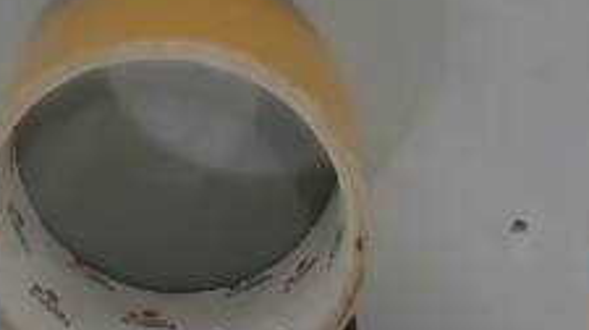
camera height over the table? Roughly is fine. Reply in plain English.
The lens's height over the table is 350 mm.
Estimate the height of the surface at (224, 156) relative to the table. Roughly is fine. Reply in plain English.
The surface at (224, 156) is 0 mm above the table.
